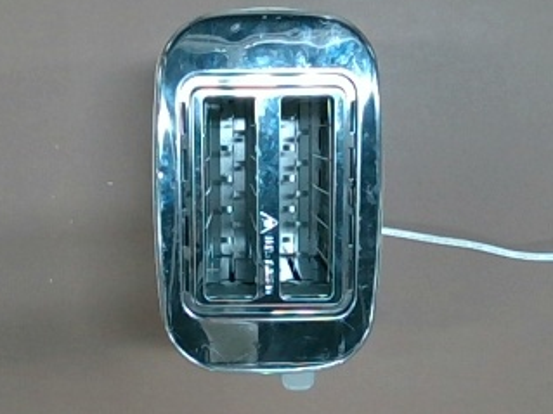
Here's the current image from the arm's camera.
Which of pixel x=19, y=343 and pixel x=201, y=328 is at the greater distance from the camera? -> That's pixel x=19, y=343.
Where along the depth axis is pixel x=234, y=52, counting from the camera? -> Maybe 43.6 centimeters.
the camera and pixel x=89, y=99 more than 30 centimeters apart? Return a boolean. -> True
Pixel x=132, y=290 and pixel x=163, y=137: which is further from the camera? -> Pixel x=132, y=290, by depth.
